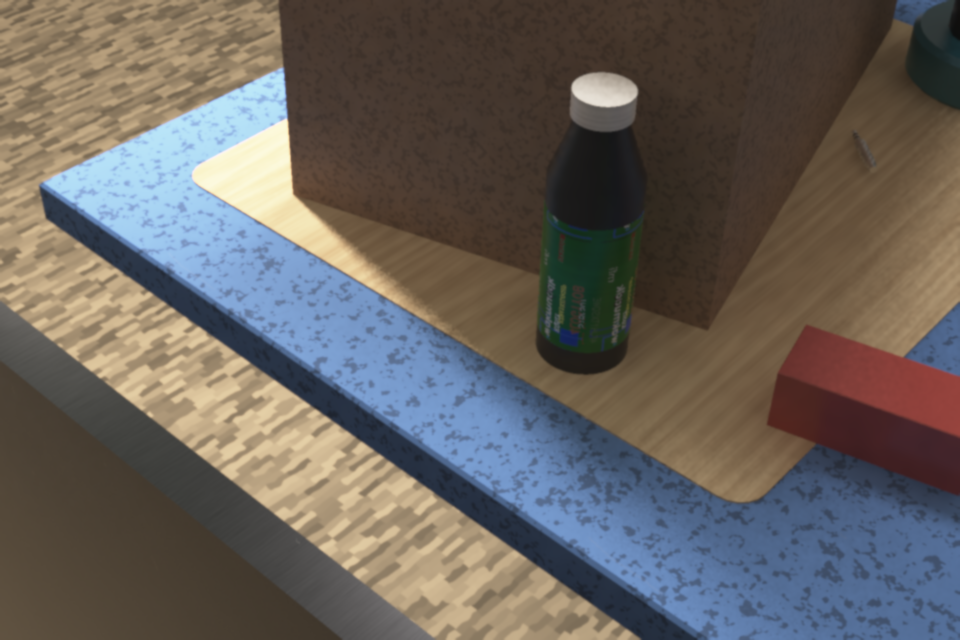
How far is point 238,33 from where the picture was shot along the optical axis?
9.031 feet

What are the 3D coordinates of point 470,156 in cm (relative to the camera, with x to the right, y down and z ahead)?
(-0.5, -8.8, 76.8)

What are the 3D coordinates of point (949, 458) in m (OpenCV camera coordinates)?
(0.217, 0.064, 0.663)

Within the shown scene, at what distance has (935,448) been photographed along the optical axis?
66.4 cm

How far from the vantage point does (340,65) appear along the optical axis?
77.4 cm

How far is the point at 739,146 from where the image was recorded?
691 millimetres

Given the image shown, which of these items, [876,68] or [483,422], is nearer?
[483,422]

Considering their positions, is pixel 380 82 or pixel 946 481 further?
pixel 380 82

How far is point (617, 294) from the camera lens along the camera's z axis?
27.70 inches

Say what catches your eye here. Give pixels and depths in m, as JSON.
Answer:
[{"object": "bottle", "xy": [592, 230], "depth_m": 0.674}]

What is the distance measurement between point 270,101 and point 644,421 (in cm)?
36.5

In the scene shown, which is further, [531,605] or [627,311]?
[531,605]

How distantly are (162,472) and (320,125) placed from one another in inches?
13.70

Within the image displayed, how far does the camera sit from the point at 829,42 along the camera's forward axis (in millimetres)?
821

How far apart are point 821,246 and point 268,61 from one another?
6.540ft

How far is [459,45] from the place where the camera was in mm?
729

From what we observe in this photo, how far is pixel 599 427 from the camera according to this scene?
705mm

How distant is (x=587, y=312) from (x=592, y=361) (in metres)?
0.03
